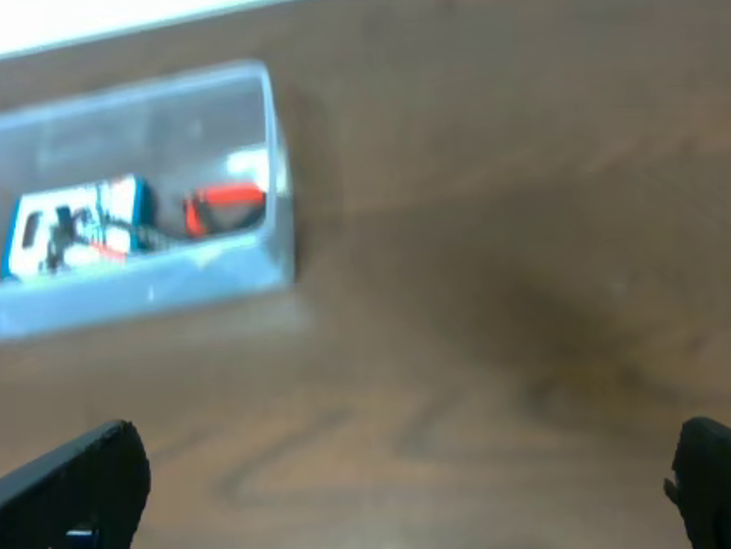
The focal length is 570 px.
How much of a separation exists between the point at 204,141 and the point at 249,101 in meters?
0.082

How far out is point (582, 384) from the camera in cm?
41.0

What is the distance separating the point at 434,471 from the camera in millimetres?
403

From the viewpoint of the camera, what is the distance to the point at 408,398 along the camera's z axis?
1.416 ft

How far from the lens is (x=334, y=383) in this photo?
44.9cm

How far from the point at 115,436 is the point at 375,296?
0.390 m

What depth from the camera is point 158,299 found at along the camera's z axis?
1.598 ft

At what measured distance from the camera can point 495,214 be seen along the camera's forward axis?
1.616 ft

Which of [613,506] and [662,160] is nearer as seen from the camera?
[613,506]

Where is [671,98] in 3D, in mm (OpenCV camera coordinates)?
(293, -169, 516)

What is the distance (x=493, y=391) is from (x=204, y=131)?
37.0 centimetres

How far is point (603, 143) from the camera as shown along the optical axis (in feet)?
1.659

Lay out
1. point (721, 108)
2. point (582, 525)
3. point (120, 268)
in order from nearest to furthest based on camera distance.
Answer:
point (582, 525) → point (120, 268) → point (721, 108)

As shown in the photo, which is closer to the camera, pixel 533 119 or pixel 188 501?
pixel 188 501

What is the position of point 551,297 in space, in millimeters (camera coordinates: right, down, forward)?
(150, 19, 446)

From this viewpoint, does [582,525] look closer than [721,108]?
Yes

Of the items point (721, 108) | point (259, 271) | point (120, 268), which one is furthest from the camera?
point (721, 108)

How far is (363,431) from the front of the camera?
1.399 feet

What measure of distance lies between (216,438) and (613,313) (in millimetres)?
324

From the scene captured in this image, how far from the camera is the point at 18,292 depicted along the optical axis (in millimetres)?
437

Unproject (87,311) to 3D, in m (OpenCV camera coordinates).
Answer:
(-0.236, 0.032, 0.494)

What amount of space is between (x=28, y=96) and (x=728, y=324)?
77.5 centimetres

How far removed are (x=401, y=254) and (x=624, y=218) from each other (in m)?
0.193
